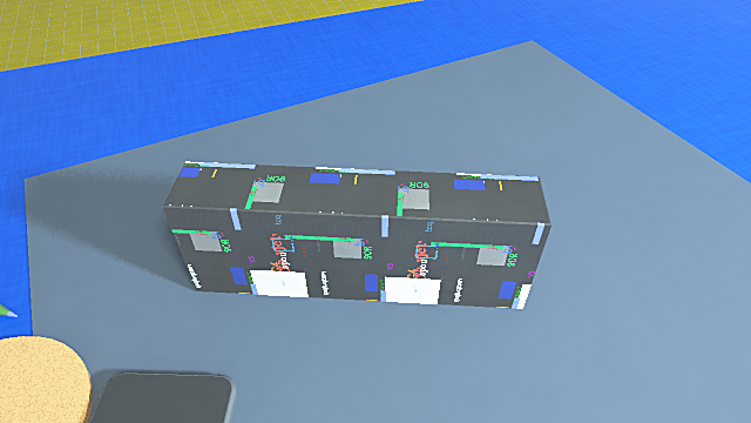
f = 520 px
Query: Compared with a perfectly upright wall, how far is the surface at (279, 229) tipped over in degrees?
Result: 0°
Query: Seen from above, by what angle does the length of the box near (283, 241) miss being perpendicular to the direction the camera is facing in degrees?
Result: 4°
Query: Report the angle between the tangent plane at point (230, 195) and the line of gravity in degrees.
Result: 90°
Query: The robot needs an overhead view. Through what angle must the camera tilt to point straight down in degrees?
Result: 45°
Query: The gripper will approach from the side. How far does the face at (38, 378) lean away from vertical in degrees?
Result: 90°
